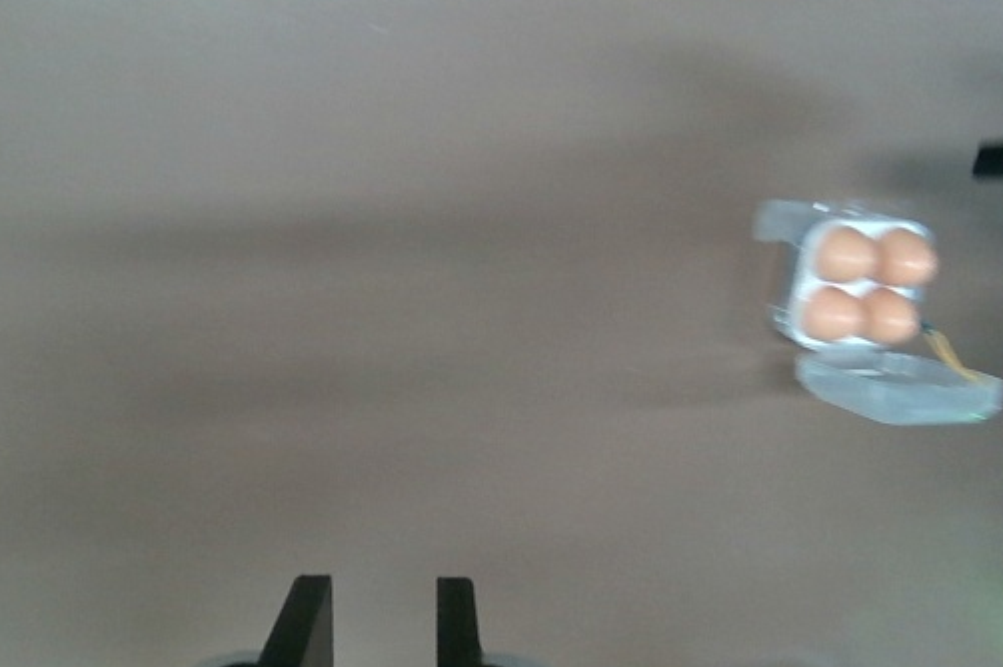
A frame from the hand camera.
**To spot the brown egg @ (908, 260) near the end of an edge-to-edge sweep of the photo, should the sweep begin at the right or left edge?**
Left.

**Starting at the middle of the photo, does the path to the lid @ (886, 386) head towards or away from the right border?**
Towards.

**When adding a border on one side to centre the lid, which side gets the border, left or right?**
Right.

